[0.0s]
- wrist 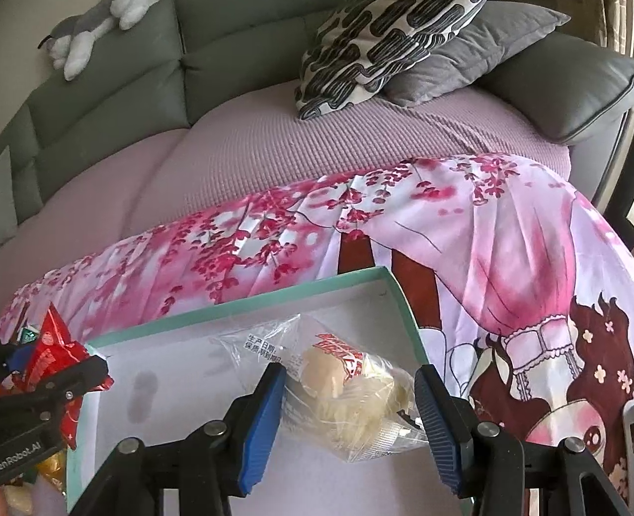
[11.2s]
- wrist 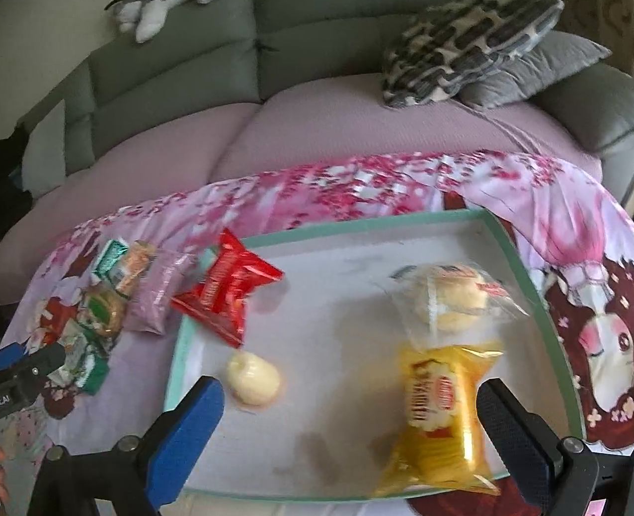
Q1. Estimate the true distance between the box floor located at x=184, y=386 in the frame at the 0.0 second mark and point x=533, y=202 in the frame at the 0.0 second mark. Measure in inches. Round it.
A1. 15 inches

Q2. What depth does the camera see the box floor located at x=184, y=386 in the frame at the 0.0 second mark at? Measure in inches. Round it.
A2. 8 inches

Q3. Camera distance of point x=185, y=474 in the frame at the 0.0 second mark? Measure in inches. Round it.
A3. 2 inches

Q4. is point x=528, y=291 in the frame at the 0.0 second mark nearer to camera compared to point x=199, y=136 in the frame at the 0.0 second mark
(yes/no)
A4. Yes

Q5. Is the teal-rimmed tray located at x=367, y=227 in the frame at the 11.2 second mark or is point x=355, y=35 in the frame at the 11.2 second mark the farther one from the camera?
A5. Point x=355, y=35 in the frame at the 11.2 second mark

